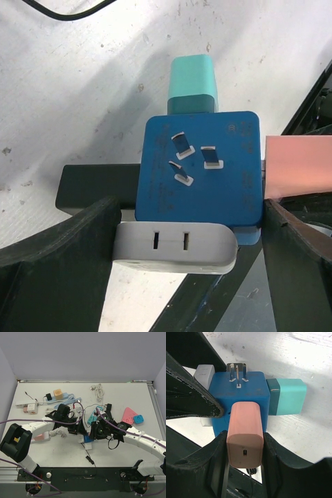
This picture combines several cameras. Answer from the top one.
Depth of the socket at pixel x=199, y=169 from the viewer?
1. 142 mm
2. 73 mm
1. 142 mm
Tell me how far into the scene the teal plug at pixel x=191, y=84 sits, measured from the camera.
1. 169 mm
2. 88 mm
1. 169 mm
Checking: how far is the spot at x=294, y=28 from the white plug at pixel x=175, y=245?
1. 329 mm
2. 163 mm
1. 329 mm
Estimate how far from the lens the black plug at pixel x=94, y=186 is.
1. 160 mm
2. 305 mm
1. 160 mm
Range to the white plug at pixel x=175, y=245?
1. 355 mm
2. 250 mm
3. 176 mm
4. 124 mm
4. 124 mm
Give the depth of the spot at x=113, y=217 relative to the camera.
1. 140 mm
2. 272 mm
1. 140 mm
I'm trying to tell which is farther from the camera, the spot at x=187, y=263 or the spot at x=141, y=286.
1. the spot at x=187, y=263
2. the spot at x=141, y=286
2. the spot at x=141, y=286
